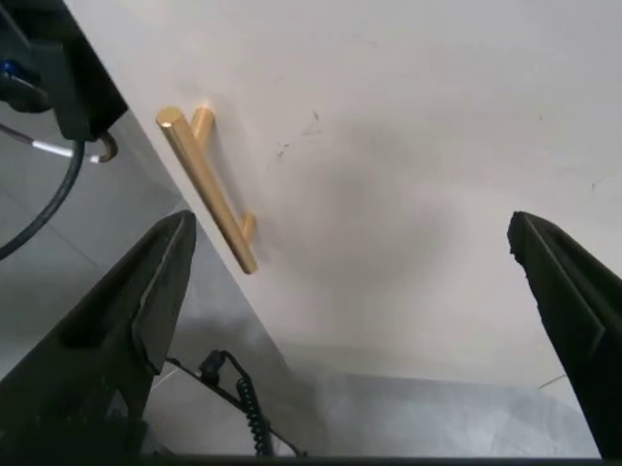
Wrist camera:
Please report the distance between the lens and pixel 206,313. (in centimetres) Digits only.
87.5

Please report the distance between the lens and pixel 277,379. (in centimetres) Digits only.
79.8

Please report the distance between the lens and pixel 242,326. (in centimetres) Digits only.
85.1

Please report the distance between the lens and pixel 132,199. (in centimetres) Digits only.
90.4

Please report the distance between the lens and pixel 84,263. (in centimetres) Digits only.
86.7

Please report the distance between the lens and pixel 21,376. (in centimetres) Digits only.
7.3

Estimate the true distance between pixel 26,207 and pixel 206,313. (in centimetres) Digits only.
36.9

